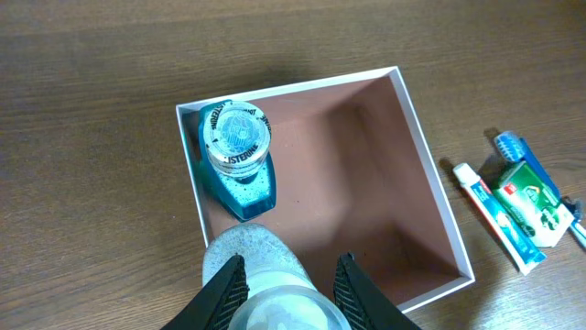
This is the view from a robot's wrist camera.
Give the green packet's coordinates in the camera frame, in cm, with axes x right, y down, z forward.
=> [28.3, 5.7, 33.4]
Hey, could you tell me where the toothpaste tube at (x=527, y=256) sits relative to the gripper camera? Give me x, y, z in cm, with the axes defined as x right, y down, z forward.
=> [27.2, 10.5, 34.2]
Identify the teal mouthwash bottle and give its position relative to the camera as x, y, z in cm, using the axes x right, y down, z forward.
=> [-2.8, -1.8, 13.9]
